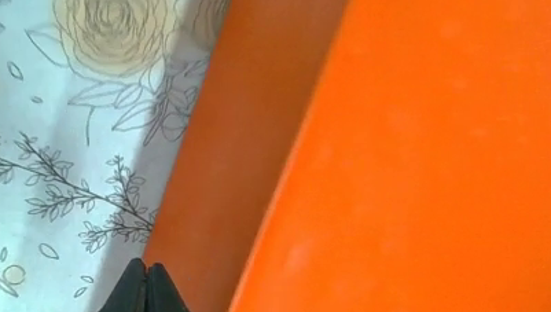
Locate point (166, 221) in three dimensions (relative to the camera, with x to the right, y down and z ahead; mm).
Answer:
(-37, 23, 199)

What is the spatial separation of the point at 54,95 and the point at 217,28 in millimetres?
59

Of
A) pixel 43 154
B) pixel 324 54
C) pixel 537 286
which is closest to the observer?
pixel 324 54

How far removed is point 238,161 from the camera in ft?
0.573

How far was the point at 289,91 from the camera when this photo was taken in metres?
0.164

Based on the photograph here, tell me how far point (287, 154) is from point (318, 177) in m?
0.011

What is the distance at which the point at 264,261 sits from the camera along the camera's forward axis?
0.159 m

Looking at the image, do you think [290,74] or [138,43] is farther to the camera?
[138,43]

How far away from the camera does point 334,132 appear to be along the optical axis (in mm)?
161

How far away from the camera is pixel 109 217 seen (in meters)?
0.197

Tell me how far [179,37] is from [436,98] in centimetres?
8.1

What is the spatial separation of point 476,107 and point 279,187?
0.066 metres

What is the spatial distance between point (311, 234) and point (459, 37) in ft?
0.221

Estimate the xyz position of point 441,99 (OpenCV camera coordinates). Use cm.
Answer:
(4.5, -1.5, 17.7)

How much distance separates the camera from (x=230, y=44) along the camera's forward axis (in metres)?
0.195

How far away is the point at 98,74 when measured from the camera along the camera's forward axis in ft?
0.607

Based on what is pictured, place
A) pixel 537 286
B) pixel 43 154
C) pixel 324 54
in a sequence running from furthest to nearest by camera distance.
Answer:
pixel 537 286
pixel 43 154
pixel 324 54

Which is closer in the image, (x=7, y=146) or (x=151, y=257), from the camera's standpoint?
(x=7, y=146)

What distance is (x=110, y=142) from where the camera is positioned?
0.192 metres

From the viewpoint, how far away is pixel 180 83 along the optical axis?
200mm

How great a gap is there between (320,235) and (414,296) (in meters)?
0.044

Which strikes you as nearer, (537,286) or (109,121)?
(109,121)

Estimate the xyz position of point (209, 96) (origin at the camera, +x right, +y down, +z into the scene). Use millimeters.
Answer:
(-22, -19, 196)
